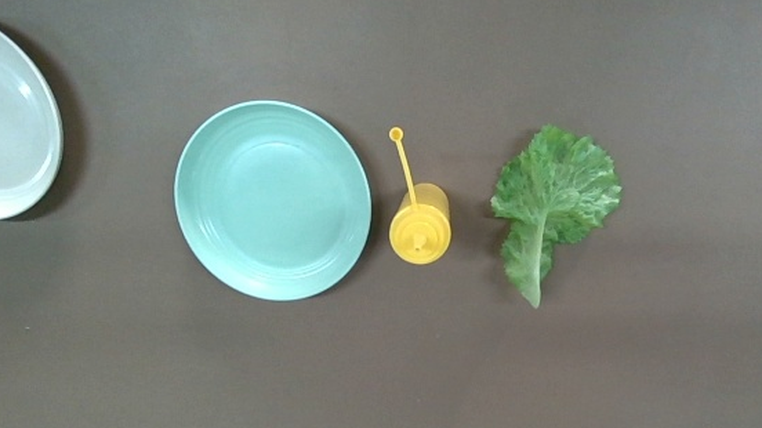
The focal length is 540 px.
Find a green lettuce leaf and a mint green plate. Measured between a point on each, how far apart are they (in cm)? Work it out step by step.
Green lettuce leaf: pixel (557, 192), depth ≈ 52.0 cm
Mint green plate: pixel (271, 185), depth ≈ 54.6 cm
Difference across the image ≈ 28.6 cm
Depth difference = 54.6 - 52.0 = 2.6 cm
Total distance = √(difference across the image² + depth difference²) = √(28.6² + 2.6²) = 28.7 cm
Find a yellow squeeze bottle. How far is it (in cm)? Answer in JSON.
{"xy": [421, 221], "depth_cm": 40.4}
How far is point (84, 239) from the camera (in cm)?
57.9
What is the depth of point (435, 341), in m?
0.59
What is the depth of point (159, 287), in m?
0.59
